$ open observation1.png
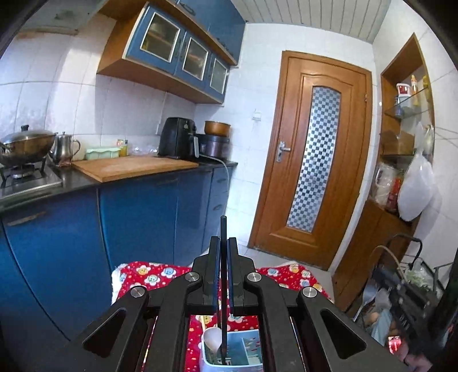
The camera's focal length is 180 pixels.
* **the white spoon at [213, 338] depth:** 0.19 metres
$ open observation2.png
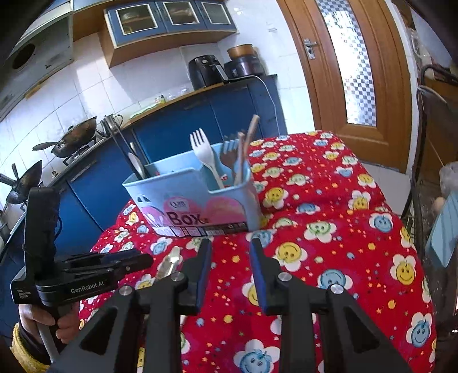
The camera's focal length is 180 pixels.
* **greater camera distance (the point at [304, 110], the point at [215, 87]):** the point at [304, 110]
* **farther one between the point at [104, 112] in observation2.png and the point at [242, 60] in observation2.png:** the point at [242, 60] in observation2.png
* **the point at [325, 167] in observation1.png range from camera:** 1.29 metres
